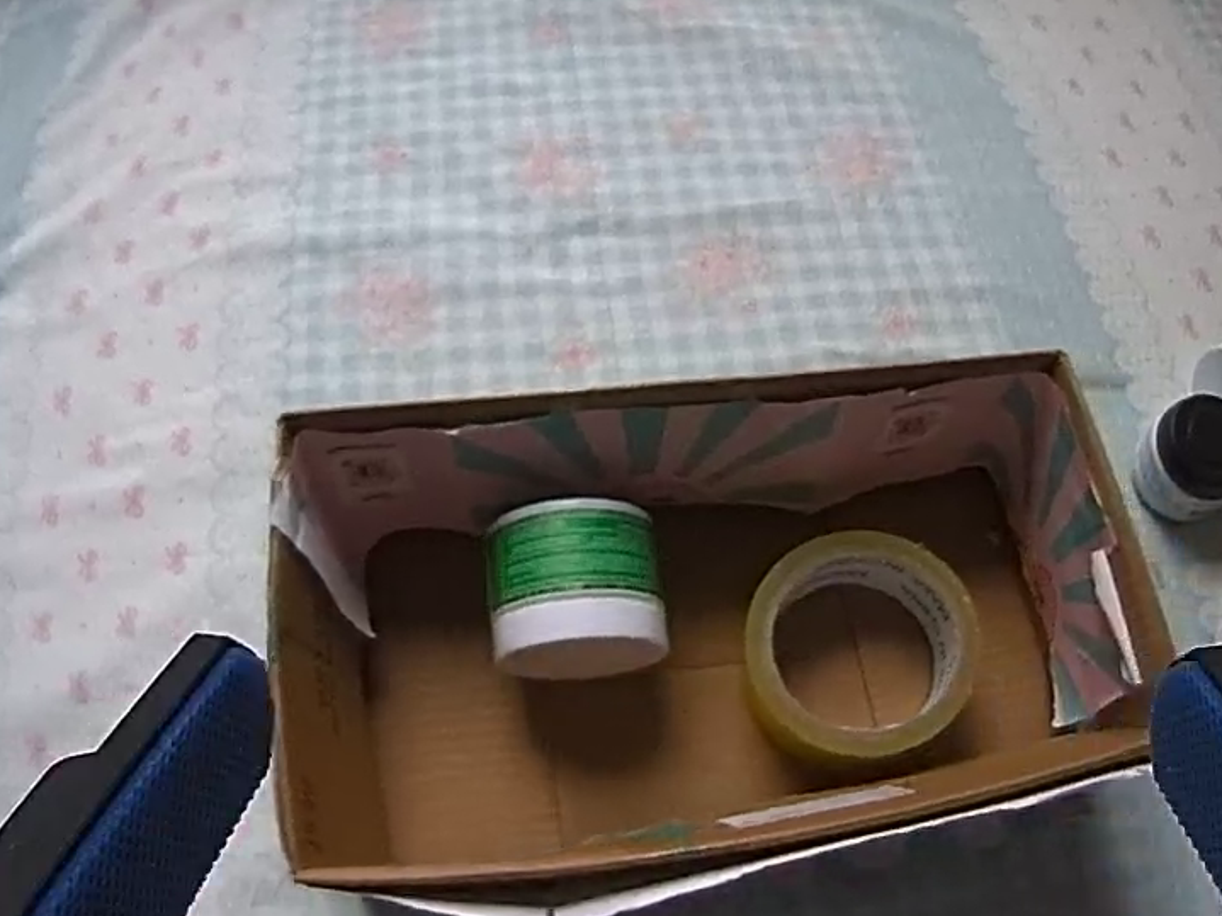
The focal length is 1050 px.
What's the grasp width for the green-labelled white jar? Use centimeters.
Answer:
About 6.5 cm.
hey which is further back, the checked floral sheet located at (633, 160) or the green-labelled white jar
Answer:
The checked floral sheet.
From where this photo was taken, how far away is the open cardboard box? Use centimeters.
Answer:
About 33.8 cm.
Distance from the open cardboard box located at (320, 723) to the checked floral sheet? Use centimeters.
Answer:
About 34.3 cm.
